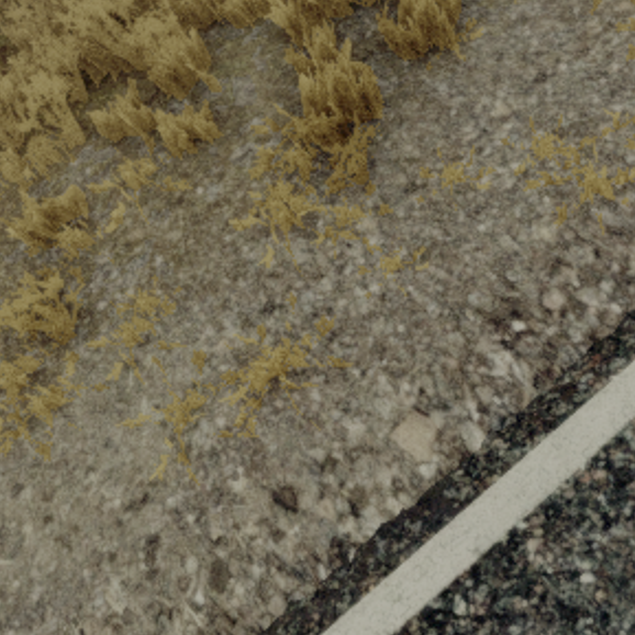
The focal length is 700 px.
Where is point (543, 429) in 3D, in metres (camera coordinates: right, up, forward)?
(0.93, -0.44, 2.94)

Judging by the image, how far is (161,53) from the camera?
449cm

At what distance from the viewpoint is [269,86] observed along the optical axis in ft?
14.4

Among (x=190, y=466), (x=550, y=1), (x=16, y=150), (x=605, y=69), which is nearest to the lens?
(x=190, y=466)

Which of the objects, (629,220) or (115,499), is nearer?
(629,220)

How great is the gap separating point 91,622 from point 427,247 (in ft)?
7.57

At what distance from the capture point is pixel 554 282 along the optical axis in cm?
331

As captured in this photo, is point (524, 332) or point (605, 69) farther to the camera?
point (605, 69)

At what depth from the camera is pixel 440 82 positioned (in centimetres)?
400

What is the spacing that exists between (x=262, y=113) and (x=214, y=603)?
2733 mm

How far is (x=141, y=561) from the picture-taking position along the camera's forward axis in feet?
11.0

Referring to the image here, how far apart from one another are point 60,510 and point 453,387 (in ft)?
6.51

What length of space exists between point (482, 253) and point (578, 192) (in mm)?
584

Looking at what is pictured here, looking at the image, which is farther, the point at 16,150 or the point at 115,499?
the point at 16,150

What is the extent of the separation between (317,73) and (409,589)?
2567 millimetres

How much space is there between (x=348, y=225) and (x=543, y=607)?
2003 millimetres

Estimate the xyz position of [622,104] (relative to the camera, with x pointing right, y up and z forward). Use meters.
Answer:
(1.63, 1.15, 3.59)

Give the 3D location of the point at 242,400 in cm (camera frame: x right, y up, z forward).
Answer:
(-36, -38, 354)

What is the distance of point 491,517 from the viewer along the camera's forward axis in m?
2.85

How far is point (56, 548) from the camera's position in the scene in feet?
11.5

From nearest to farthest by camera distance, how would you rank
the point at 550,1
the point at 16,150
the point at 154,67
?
the point at 550,1 < the point at 154,67 < the point at 16,150

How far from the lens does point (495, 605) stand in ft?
8.90

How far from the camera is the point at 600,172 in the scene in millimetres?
3304
